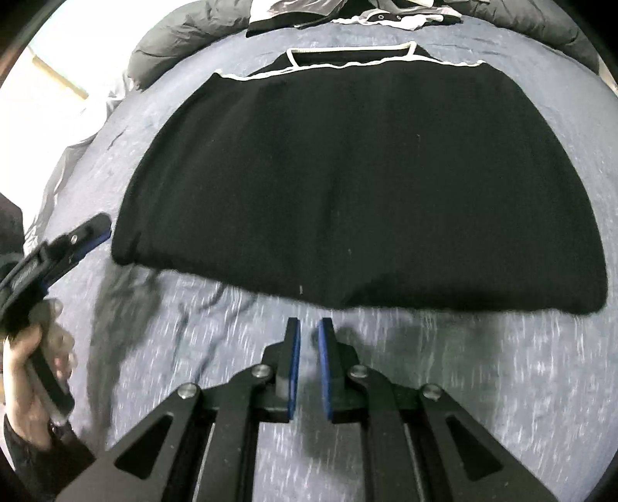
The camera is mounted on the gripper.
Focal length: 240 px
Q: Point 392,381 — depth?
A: 12.3 cm
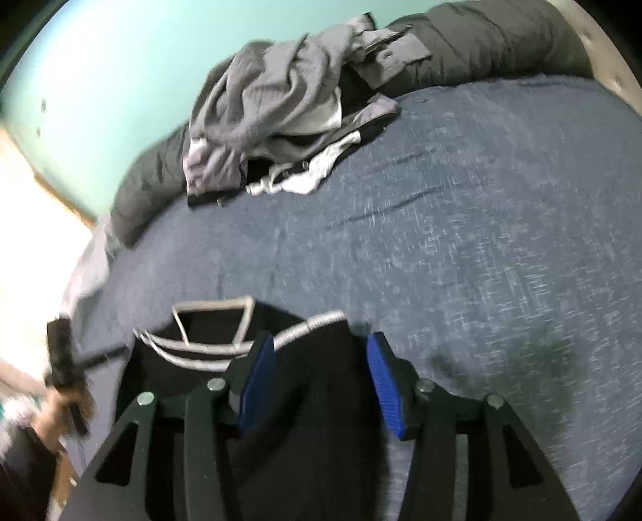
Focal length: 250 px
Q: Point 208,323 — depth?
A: 30.1 cm
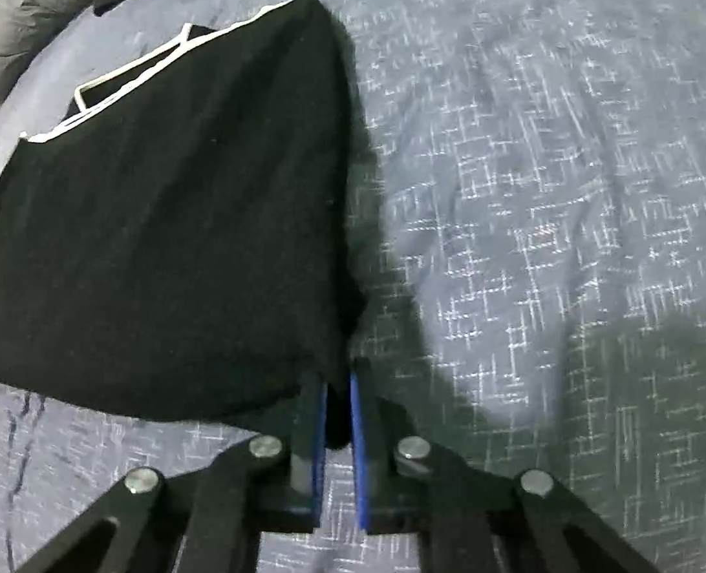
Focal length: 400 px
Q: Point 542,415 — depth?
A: 12.8 cm
